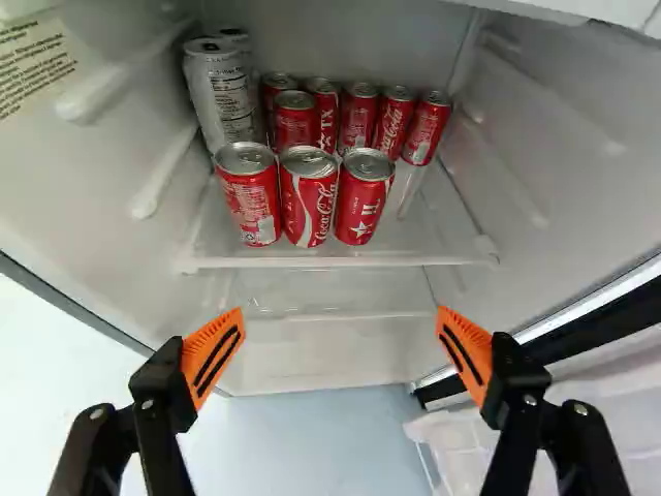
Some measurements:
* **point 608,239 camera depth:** 20.5 cm
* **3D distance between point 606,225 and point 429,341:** 37.0 cm
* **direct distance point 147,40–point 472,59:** 40.6 cm
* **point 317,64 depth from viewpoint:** 35.5 cm
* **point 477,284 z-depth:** 36.8 cm
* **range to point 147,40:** 20.9 cm
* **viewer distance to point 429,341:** 51.3 cm
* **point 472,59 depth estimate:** 35.7 cm
